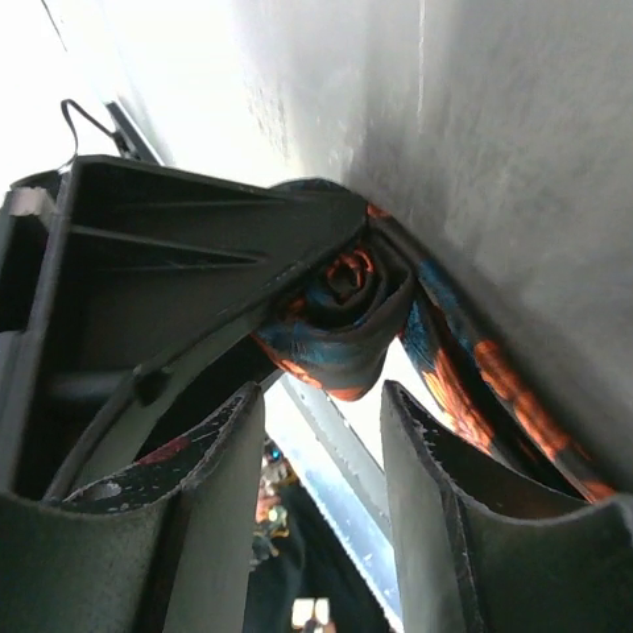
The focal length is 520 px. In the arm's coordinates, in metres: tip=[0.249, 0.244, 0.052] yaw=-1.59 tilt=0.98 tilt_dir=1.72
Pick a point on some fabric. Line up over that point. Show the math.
Fabric: pixel (381, 290)
Where the gripper would land: (329, 387)
Gap right in the image ≈ -0.008 m, ignoring height (the point only appears right of the landing spot because of the viewpoint)
Gap up in the image ≈ 0.020 m
Image right, in the arm's axes = (cos(yaw), sin(yaw)) = (cos(-1.59), sin(-1.59)) = (-0.019, -1.000)
Image up, in the arm's axes = (-sin(yaw), cos(yaw)) = (1.000, -0.019)
Move = gap right * image right + gap up * image up = -0.008 * (-0.019, -1.000) + 0.020 * (1.000, -0.019) = (0.020, 0.008) m
Goal = tip + move = (0.249, 0.244) + (0.020, 0.008) = (0.269, 0.252) m
Distance to move = sqrt(0.020^2 + 0.008^2) = 0.022 m
Lined up before the move (within 0.02 m)? 0.022 >= 0.02, so no
